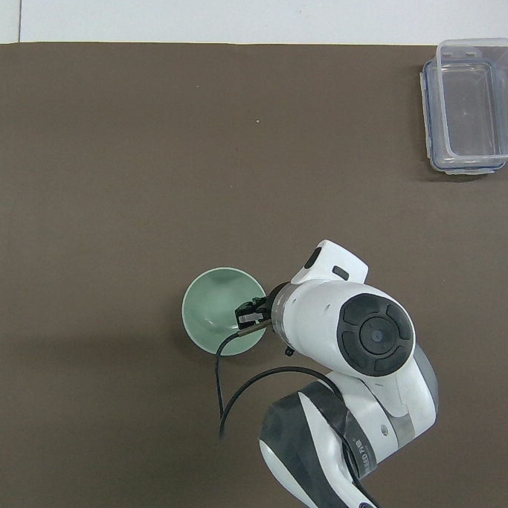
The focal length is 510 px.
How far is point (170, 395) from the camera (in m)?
0.837
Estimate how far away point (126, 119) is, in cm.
88.8
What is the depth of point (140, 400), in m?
0.836
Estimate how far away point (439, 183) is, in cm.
87.6
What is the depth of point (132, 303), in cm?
85.0
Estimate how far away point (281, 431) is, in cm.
46.6
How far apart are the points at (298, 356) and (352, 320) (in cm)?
42.3
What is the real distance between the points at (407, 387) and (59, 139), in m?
0.703
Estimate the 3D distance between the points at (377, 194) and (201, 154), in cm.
31.0
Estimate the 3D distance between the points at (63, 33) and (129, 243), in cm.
39.4
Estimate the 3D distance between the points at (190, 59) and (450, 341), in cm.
65.5
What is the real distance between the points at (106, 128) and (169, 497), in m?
0.624
